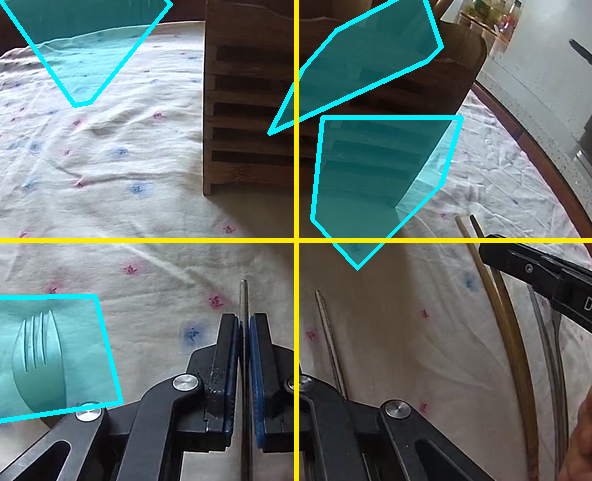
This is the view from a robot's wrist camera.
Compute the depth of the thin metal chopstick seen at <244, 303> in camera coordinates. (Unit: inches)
~6.0 inches
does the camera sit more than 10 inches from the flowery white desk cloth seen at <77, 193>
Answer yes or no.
no
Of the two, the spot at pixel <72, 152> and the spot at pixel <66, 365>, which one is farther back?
the spot at pixel <72, 152>
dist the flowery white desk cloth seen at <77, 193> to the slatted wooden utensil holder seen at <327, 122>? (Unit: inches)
~6.2 inches
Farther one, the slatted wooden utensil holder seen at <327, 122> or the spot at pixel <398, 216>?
the spot at pixel <398, 216>
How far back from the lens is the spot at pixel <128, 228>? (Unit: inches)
~6.2 inches
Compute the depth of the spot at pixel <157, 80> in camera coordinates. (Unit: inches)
~10.0 inches
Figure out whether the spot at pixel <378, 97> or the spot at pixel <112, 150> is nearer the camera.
the spot at pixel <378, 97>
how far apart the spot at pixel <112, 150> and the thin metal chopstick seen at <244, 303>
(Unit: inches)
~5.7 inches
